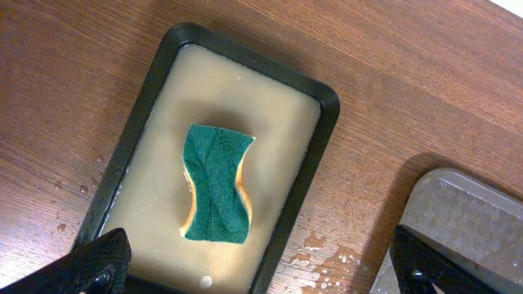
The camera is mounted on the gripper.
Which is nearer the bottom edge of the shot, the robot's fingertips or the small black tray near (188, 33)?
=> the robot's fingertips
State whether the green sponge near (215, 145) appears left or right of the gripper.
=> left
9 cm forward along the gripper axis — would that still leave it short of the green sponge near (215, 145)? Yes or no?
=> yes
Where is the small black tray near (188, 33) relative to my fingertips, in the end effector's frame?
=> left by 7.5 cm; up by 5.9 cm; forward by 22.0 cm
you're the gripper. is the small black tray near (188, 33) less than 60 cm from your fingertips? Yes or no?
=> yes
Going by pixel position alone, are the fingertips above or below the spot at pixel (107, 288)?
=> above
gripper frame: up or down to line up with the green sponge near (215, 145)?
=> down
